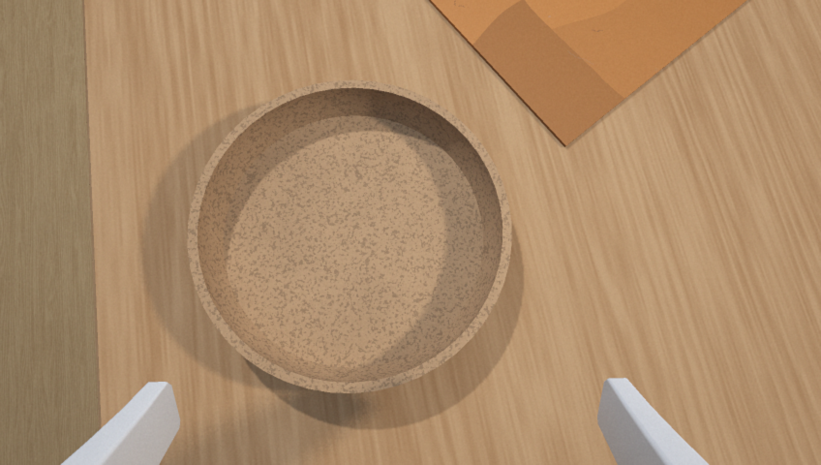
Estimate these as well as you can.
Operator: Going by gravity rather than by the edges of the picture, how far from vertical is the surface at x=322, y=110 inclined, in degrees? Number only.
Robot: 20
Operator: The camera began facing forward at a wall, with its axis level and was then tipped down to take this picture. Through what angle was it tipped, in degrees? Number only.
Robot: 76
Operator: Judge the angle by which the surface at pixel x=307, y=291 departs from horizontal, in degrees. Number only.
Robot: 0
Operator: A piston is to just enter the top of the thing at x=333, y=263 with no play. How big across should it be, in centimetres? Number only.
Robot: 11
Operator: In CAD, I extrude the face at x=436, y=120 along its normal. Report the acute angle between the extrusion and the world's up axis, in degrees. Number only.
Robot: 79
